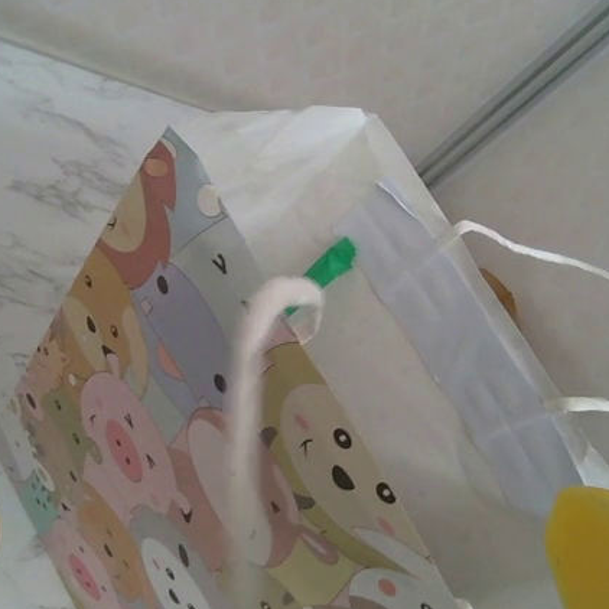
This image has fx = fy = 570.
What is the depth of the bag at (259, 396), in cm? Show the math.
Actual size ≈ 25.7 cm
Edges: (16, 396), (557, 396)
Size in pixels = 557 - 16 = 541 px
Distance = focal length * actual size / size in pixels = 570 * 25.7 / 541 = 27.1 cm
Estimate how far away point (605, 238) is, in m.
0.680
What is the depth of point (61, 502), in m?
0.296
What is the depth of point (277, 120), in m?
0.227
